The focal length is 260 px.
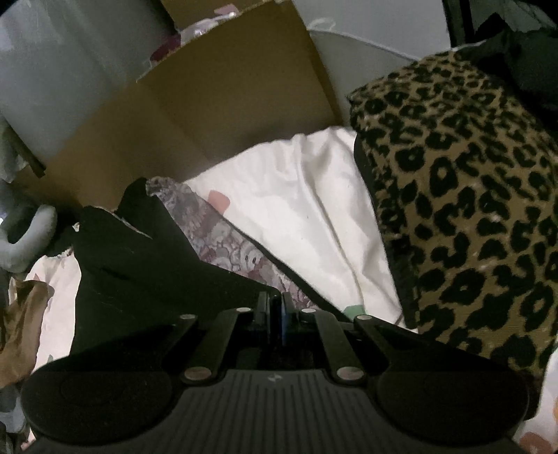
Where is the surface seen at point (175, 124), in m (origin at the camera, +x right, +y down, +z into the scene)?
(-0.160, -0.176, 0.363)

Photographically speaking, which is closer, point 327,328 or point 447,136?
point 327,328

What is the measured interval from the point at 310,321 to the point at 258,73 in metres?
0.301

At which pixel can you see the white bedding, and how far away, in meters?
[307, 196], 0.244 meters

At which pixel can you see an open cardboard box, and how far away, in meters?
[216,98], 0.315 meters

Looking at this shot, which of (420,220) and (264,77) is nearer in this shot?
(420,220)

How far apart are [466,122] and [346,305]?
175 millimetres

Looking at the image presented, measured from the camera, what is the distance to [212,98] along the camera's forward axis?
1.036 ft

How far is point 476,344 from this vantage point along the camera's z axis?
10.5cm

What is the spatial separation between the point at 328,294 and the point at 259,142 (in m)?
0.267

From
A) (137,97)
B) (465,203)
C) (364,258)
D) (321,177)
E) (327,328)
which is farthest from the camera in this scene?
(137,97)

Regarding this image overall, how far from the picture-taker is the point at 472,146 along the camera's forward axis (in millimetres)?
134

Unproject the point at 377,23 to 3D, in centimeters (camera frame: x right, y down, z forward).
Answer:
(12.6, -26.2, 22.2)

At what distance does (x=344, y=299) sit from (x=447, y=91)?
0.720 feet

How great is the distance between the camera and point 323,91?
298mm

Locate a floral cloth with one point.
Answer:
(223, 244)

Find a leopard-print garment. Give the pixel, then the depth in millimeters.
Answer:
(464, 210), 127 millimeters

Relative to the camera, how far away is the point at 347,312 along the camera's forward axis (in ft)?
0.598

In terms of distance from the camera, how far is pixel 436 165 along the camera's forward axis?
14.1cm

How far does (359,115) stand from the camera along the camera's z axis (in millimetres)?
197

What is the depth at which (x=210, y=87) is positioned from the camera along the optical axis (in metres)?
0.299
